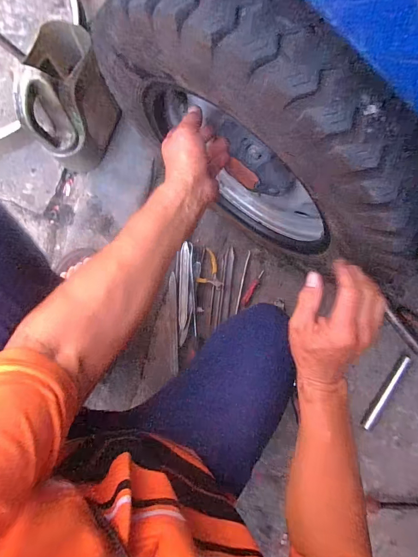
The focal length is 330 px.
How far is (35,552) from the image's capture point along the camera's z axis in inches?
6.65

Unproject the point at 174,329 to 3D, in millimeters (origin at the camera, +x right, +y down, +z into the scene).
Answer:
(-76, 113, 745)

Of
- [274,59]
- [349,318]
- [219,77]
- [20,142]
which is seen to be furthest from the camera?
[20,142]

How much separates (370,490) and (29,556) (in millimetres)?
884

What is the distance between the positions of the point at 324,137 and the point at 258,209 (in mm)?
348

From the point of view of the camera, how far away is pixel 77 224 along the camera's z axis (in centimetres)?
64.9

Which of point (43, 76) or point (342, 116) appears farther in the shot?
point (43, 76)

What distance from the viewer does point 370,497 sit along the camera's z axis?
83.3 cm

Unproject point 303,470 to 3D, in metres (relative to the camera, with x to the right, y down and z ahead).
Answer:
(0.101, 0.206, 0.363)

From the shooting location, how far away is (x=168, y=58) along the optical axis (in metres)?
0.304

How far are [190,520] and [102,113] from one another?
1.988 feet

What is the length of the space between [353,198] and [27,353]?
1.030 feet

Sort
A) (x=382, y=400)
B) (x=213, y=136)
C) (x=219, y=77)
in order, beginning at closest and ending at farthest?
(x=219, y=77)
(x=213, y=136)
(x=382, y=400)

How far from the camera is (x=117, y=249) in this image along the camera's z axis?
32.3cm

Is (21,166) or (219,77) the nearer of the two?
(219,77)

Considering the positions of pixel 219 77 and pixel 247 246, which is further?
pixel 247 246

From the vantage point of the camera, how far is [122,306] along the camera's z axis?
0.314 meters

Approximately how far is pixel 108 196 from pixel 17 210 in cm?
17.7

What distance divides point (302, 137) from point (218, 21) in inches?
4.24

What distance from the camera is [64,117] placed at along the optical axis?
20.52 inches

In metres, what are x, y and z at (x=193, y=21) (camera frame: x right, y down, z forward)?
(-0.011, -0.198, 0.253)

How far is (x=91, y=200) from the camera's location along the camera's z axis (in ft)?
2.108

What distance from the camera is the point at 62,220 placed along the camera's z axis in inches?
25.85
